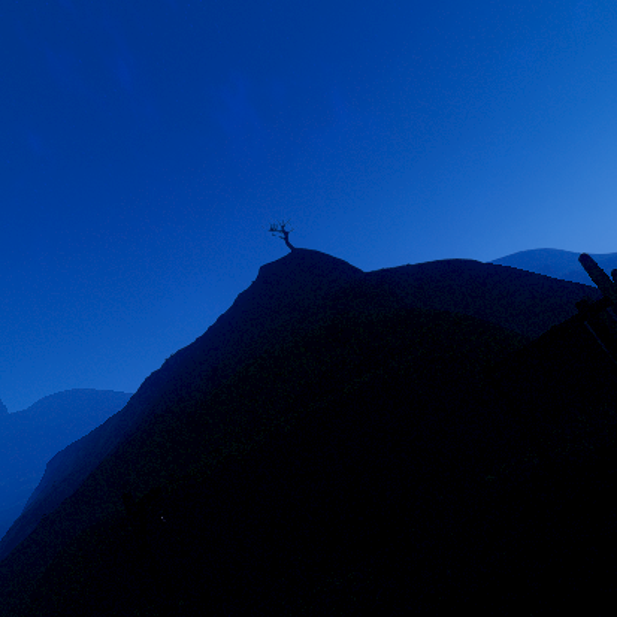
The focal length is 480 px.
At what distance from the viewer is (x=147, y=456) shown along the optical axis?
20.7m

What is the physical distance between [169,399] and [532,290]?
27165mm

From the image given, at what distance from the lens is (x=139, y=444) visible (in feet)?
76.7

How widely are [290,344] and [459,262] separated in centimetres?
2096

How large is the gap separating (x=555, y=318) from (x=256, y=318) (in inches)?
861

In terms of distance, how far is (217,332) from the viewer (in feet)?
143

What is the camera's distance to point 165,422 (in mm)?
24651

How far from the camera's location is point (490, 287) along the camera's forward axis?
3390 centimetres

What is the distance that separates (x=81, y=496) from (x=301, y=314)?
1589cm

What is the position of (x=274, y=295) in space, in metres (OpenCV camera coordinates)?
(-3.14, -1.13, 42.02)

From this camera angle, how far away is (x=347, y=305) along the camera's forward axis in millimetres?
26312

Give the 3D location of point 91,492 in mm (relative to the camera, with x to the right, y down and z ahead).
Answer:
(-11855, 10047, 25070)

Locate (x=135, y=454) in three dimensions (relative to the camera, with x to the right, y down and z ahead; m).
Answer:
(-8.59, 7.24, 22.86)

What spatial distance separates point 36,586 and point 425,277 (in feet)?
93.7

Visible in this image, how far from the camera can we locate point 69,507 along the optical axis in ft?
82.0

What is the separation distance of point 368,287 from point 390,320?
38.5 feet

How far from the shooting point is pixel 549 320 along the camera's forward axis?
1127 inches

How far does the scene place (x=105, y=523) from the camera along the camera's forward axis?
1505cm
